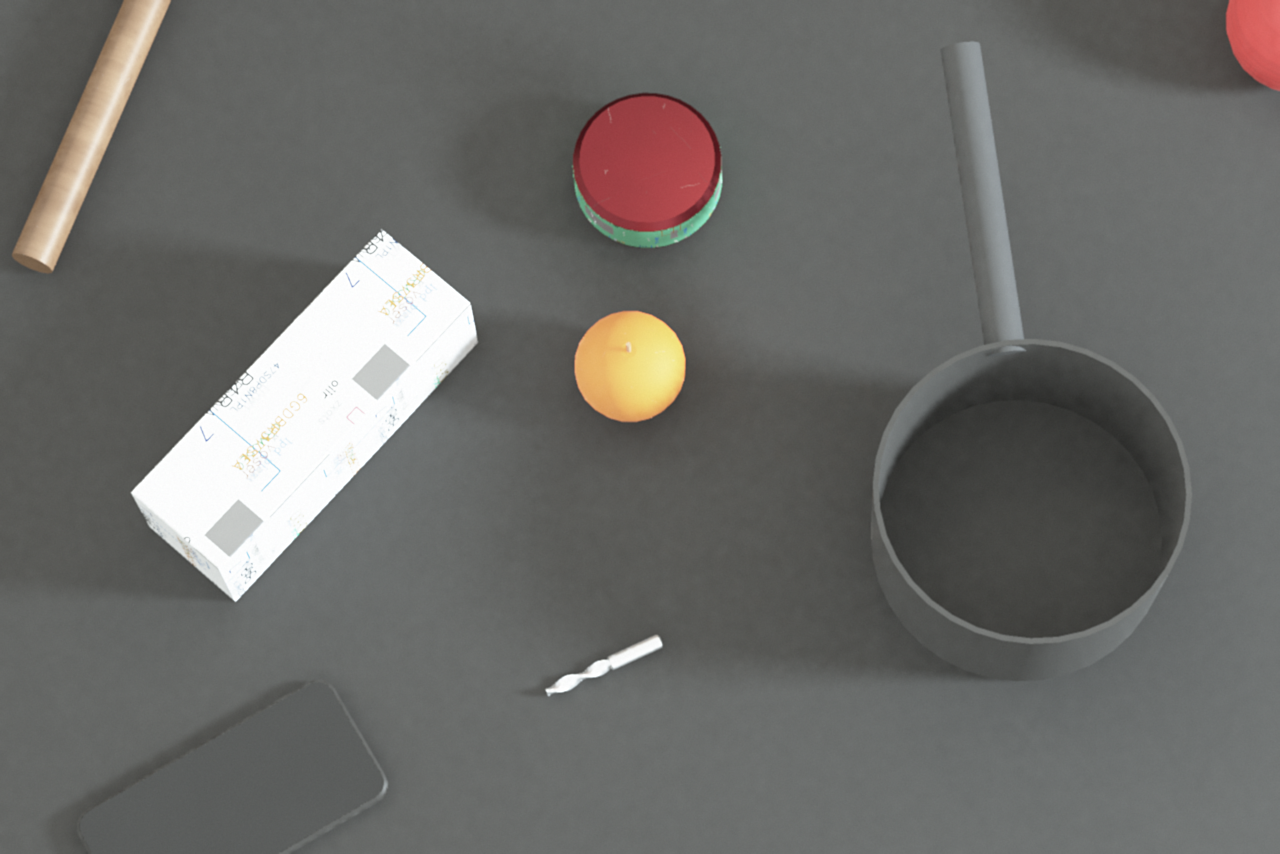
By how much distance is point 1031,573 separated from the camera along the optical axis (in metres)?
2.039

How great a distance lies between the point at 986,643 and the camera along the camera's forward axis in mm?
1952

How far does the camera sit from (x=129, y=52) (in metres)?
2.123

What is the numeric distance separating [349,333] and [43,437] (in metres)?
0.196

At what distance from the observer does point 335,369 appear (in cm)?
201.5

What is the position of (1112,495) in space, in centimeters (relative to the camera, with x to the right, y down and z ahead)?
(26.4, 3.8, 205.1)

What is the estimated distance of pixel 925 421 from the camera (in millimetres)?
2045

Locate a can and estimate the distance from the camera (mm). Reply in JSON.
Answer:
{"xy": [647, 170], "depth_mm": 2083}

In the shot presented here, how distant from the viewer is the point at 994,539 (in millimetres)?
2045

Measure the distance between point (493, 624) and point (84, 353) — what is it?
285 mm

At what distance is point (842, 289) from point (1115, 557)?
0.719 feet

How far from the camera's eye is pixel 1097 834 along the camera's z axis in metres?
1.998

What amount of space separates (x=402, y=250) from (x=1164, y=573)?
45.5 centimetres

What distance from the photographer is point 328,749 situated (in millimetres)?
2013

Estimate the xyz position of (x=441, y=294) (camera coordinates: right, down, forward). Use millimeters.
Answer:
(-110, -73, 2026)
